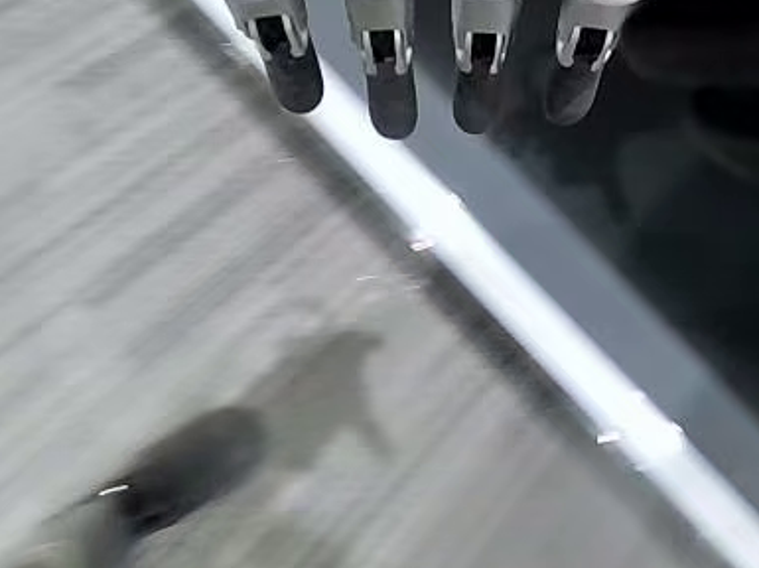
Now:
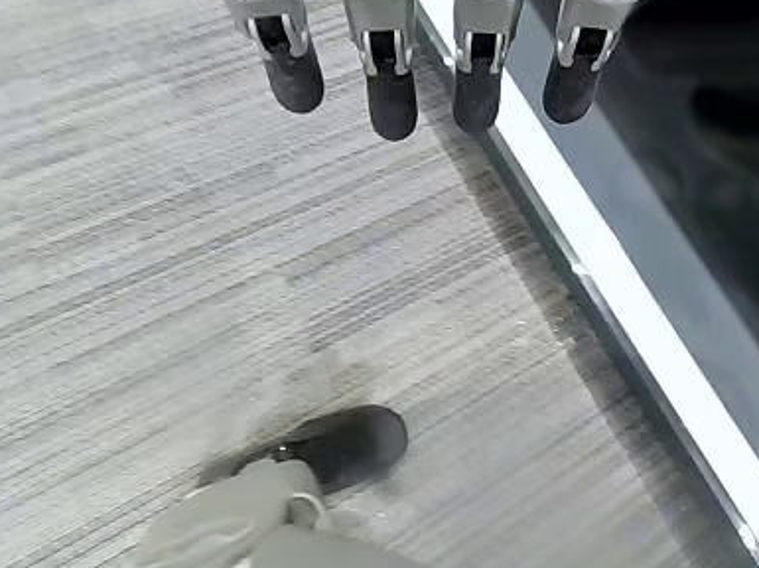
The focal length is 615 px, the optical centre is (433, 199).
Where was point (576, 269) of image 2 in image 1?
[402, 213]
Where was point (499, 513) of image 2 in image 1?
[379, 475]
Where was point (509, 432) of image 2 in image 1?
[373, 393]
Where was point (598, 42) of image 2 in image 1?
on the gripper
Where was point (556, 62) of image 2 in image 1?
on the gripper
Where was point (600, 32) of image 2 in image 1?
on the gripper
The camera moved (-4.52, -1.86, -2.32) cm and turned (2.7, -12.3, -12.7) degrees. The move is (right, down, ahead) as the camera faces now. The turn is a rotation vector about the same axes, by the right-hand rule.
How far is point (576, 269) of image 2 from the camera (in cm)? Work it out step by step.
Same point in image 1: (402, 213)
Lens distortion: small
Corrected for the turn = (402, 213) rotated by (-2.7, 12.3, 12.7) degrees = (528, 250)
Disparity in x = 528 - 576 = -48 px
Pixels from centre = 528 - 433 = 95 px
Depth = (focal length · move right - pixels from centre · move ahead) / disparity = (615 · (-4.52) - 95 · (-2.32)) / (-48) = (-2779.8 - (-220.4)) / (-48) = -2559.4 / (-48) = 53.3 cm
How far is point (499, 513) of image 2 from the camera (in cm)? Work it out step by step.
Same point in image 1: (379, 475)
Lens distortion: small
Corrected for the turn = (379, 475) rotated by (-2.7, 12.3, 12.7) degrees = (447, 504)
Disparity in x = 447 - 499 = -52 px
Pixels from centre = 447 - 433 = 14 px
Depth = (focal length · move right - pixels from centre · move ahead) / disparity = (615 · (-4.52) - 14 · (-2.32)) / (-52) = (-2779.8 - (-32.48)) / (-52) = -2747.32 / (-52) = 52.8 cm
